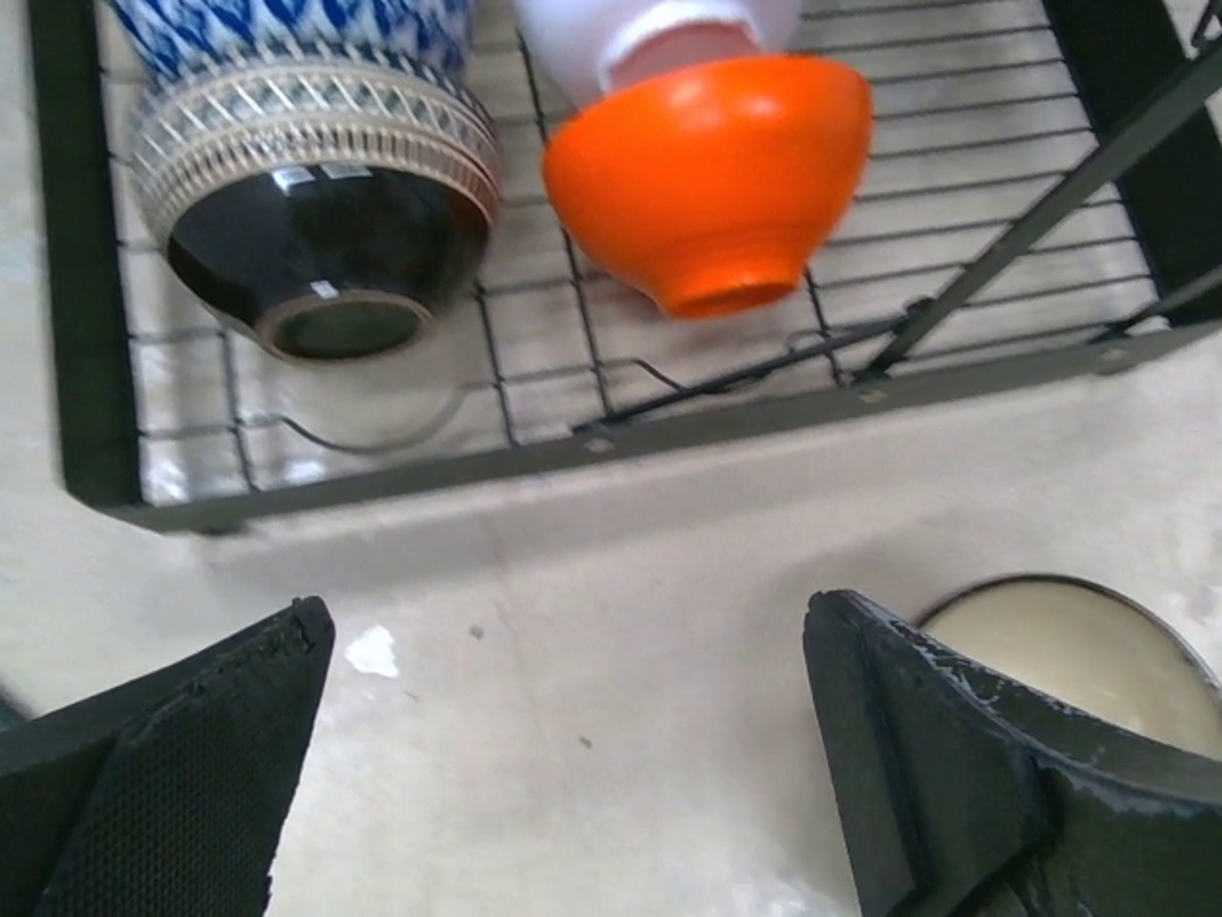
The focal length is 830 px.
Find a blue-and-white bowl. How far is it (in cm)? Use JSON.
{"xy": [219, 37], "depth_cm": 23.0}
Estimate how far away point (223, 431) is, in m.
0.303
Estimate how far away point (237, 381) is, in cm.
30.8
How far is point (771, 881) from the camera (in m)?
0.290
